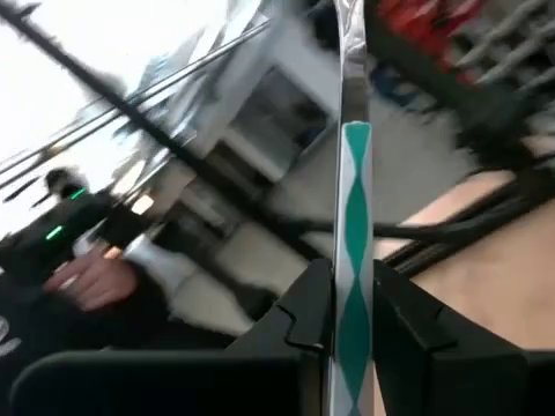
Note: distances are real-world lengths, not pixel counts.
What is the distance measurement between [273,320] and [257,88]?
19.235 feet

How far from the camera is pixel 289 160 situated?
5.842 metres

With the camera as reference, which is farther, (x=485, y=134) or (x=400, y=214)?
(x=400, y=214)

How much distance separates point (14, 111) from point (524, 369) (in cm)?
423.8

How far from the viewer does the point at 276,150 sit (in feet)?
19.102

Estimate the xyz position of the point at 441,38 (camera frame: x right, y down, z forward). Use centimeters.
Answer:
(89.1, -92.1, 196.0)

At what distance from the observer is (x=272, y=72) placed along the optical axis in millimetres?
5586

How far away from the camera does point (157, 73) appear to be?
476.7 centimetres

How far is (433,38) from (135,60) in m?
3.442

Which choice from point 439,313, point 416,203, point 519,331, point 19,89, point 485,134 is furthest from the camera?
point 19,89

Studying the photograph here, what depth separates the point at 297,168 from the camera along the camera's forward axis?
19.257 ft

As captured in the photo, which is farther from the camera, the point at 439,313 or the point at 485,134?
the point at 485,134

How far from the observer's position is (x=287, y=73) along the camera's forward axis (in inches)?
219.35

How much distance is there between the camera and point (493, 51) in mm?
1848

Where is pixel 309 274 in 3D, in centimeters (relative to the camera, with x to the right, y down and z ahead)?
(0.8, 1.6, 9.2)

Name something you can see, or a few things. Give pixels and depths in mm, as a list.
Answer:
- spoon [350, 198]: 92 mm

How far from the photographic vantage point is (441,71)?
1.556 feet

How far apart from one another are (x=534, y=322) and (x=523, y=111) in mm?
265
